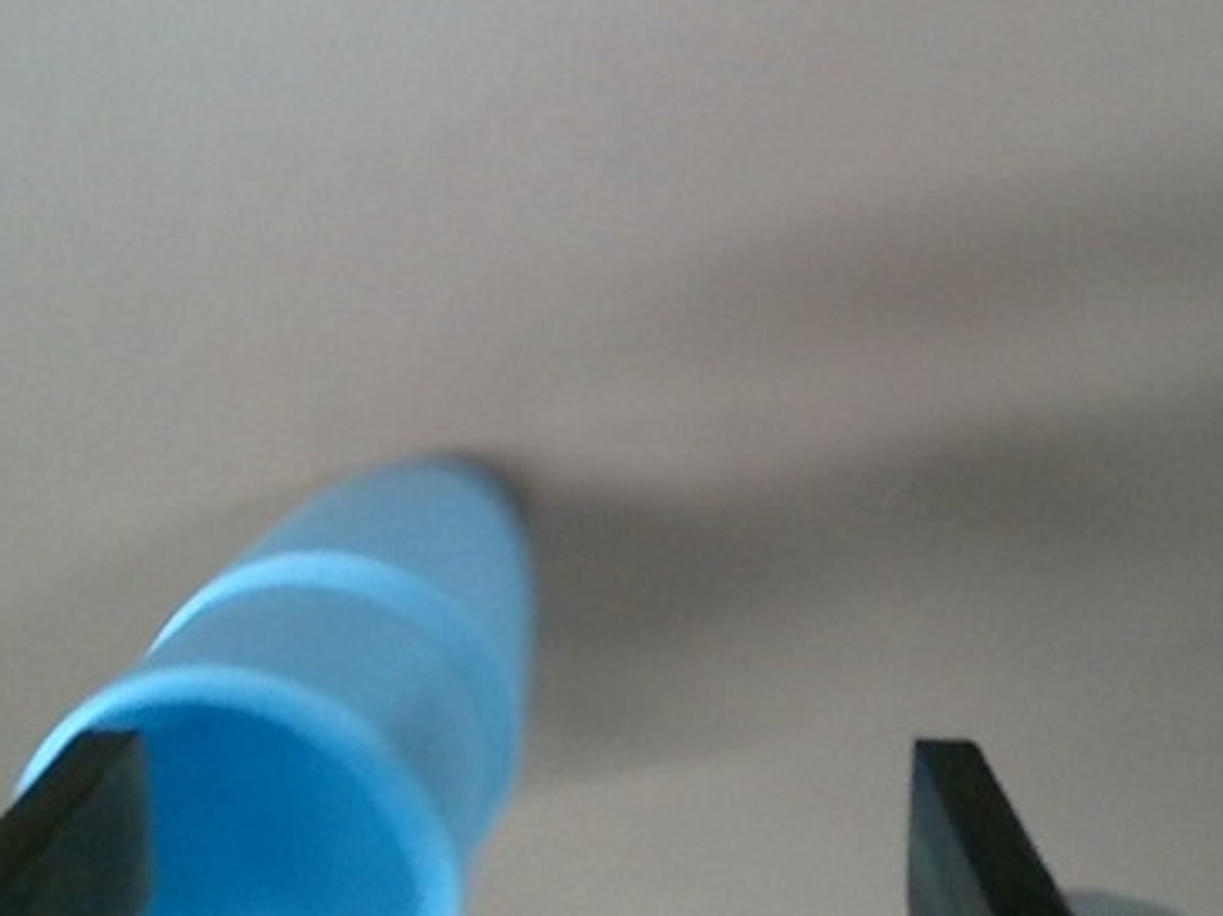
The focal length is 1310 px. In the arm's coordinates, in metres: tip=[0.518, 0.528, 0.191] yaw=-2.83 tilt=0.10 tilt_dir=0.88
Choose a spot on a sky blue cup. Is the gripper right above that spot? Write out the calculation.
Sky blue cup: pixel (329, 704)
Spot straight below the gripper: (640, 394)
Offset right in the image ≈ -0.035 m
Offset up in the image ≈ -0.005 m
Image right, in the arm's axes = (cos(yaw), sin(yaw)) = (cos(-2.83), sin(-2.83)) = (-0.952, -0.307)
Image up, in the arm's axes = (-sin(yaw), cos(yaw)) = (0.307, -0.952)
Move = offset right * image right + offset up * image up = -0.035 * (-0.952, -0.307) + (-0.005) * (0.307, -0.952) = (0.032, 0.016) m
New position = tip + move = (0.518, 0.528) + (0.032, 0.016) = (0.550, 0.544) m
Distance to move = sqrt(0.032^2 + 0.016^2) = 0.036 m
Lined up (within 0.02 m)? 0.036 >= 0.02, so no
